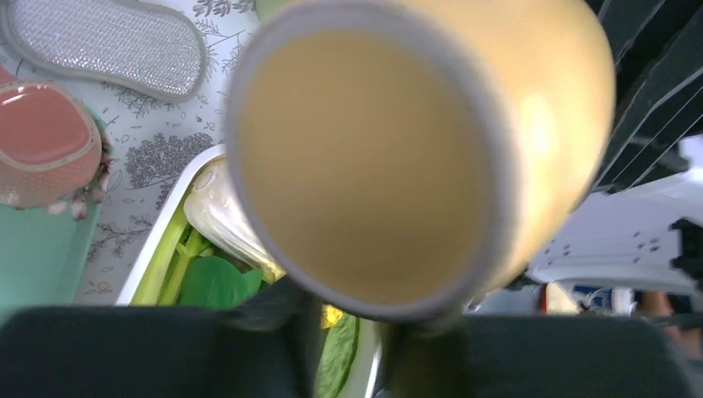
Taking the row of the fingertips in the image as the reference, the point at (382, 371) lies below it.
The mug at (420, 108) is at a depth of 2.1 inches.
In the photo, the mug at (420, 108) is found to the right of the gripper.
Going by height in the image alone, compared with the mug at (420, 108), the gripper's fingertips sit lower.
